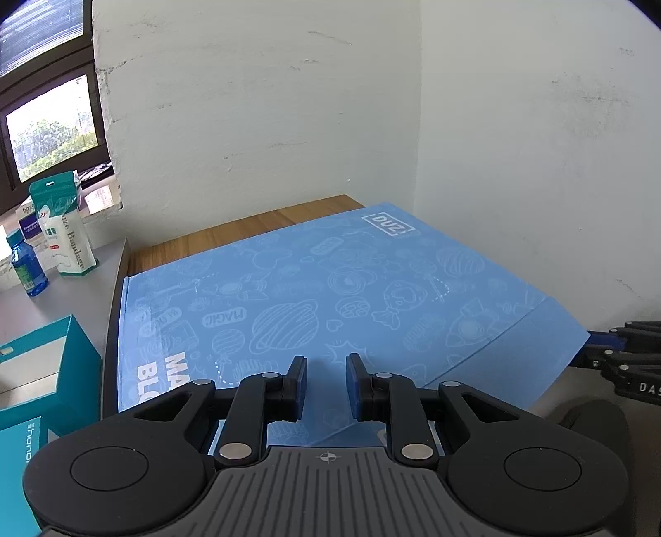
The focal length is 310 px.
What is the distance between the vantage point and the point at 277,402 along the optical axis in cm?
9.6

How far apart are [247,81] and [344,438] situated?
487 millimetres

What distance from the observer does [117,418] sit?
6.3 centimetres

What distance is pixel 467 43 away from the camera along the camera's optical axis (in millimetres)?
367

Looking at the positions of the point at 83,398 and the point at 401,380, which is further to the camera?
the point at 83,398

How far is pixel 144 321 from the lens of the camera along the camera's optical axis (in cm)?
21.9

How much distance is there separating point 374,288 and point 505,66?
43.7 cm

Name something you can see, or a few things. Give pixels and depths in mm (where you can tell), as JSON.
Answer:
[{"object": "teal box", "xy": [41, 371]}, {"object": "wooden desk", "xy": [255, 227]}, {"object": "large flat blue box", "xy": [330, 289], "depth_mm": 244}, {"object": "green-white pouch", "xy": [65, 231], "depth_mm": 289}, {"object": "blue bottle", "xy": [27, 264]}]

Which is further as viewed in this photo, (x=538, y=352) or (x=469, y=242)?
(x=469, y=242)

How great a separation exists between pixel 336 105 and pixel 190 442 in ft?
1.800

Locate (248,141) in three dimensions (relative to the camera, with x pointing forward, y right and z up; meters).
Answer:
(0.449, -0.127, 0.237)

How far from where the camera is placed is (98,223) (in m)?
0.397

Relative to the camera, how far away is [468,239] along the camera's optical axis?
1.882ft

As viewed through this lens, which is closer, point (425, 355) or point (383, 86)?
point (425, 355)

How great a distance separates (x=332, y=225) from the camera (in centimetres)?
34.0

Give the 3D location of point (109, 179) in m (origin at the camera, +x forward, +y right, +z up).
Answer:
(0.601, -0.548, 0.275)

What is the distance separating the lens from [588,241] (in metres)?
0.333

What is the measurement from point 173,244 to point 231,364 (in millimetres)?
341
